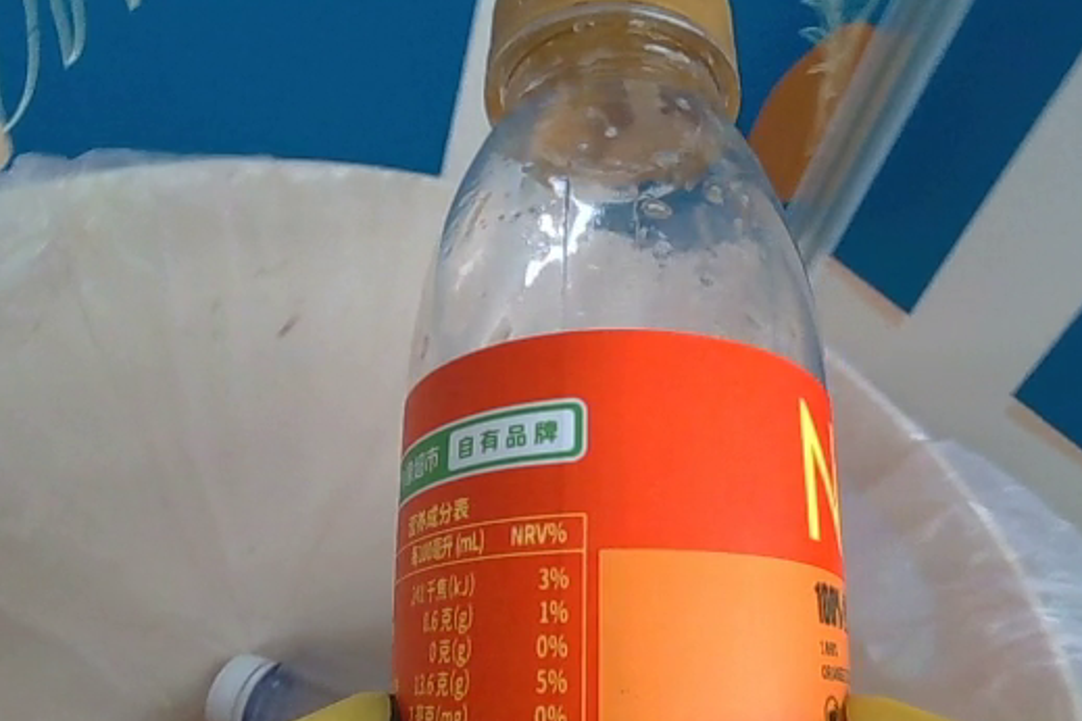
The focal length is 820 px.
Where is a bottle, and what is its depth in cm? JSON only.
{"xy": [620, 649], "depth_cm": 7.5}
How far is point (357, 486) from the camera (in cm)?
29.2
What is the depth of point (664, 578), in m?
0.077
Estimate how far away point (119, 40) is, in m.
0.332
